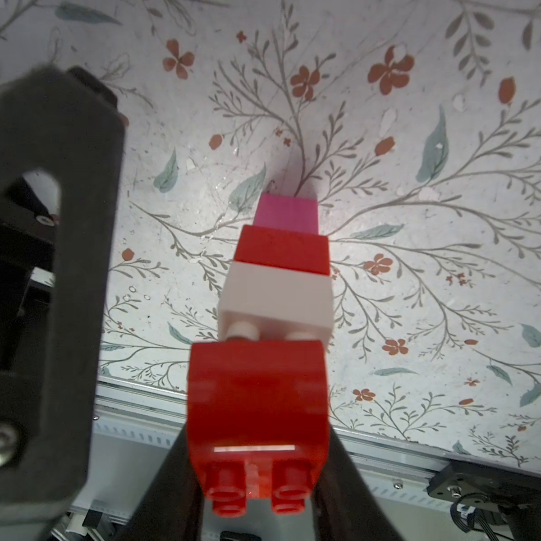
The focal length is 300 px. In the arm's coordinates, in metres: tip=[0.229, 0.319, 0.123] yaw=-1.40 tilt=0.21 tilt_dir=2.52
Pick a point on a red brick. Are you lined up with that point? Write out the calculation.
Red brick: at (258, 397)
Going straight down, the gripper lands at: (259, 437)
Error right in the image ≈ 0.001 m
Error up in the image ≈ 0.032 m
Image right, in the arm's axes = (cos(yaw), sin(yaw)) = (cos(-1.40), sin(-1.40)) = (0.170, -0.985)
Image up, in the arm's axes = (-sin(yaw), cos(yaw)) = (0.985, 0.170)
Move = error right · image right + error up · image up = 0.001 · (0.170, -0.985) + 0.032 · (0.985, 0.170) = (0.032, 0.004) m
New position = tip + move = (0.229, 0.319) + (0.032, 0.004) = (0.261, 0.323) m
Length of the move = √(0.032² + 0.004²) = 0.032 m
Lined up (within 0.02 m)? 0.032 ≥ 0.02, so no
